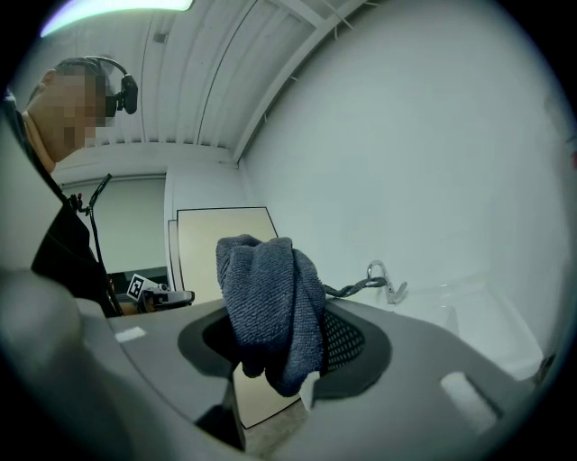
Distance, pixel (350, 279) to the cloth at pixel (270, 306)? -> around 93.5 cm
how far apart pixel (206, 163) and the faucet at pixel (390, 295) -> around 244.9 cm
Which of the cloth at pixel (270, 306) or the faucet at pixel (390, 295) is the shorter distance from the camera? -> the cloth
Pixel (350, 279) closer than 40 cm to the lens? -> no
If you measured from the camera, how much farther would pixel (182, 120) be than pixel (224, 313)? -> around 111.2 cm
I want to know how far pixel (253, 216) is from the camera. -> around 142.7 cm
